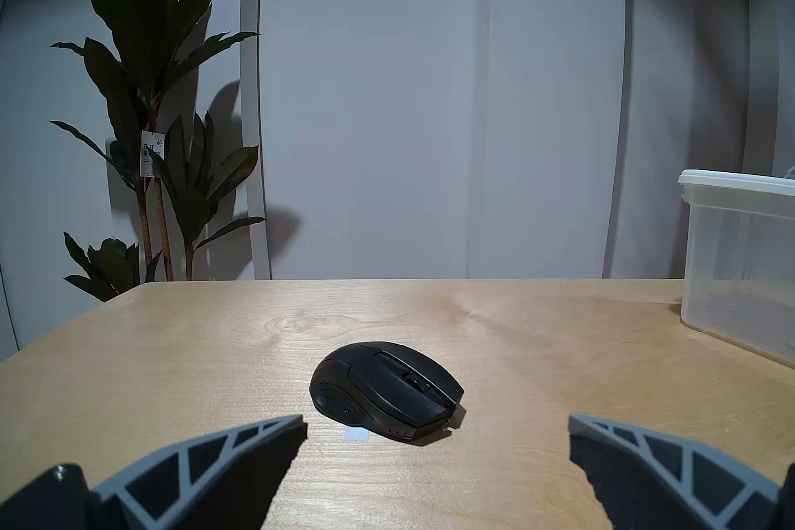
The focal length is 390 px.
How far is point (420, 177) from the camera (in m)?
1.487
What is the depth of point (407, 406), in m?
0.230
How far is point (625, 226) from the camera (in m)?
1.678
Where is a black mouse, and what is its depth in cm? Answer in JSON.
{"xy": [381, 386], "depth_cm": 23.9}
